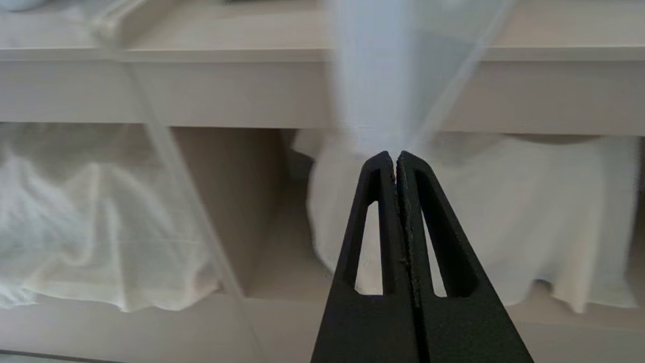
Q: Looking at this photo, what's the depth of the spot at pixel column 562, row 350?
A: Around 29.1 in.
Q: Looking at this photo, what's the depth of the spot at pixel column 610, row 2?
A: Around 17.2 in.
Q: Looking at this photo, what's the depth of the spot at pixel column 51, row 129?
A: Around 35.9 in.
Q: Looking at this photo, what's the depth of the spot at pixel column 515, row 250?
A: Around 26.4 in.
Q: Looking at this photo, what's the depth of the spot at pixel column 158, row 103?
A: Around 20.9 in.
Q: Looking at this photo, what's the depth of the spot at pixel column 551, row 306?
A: Around 27.9 in.
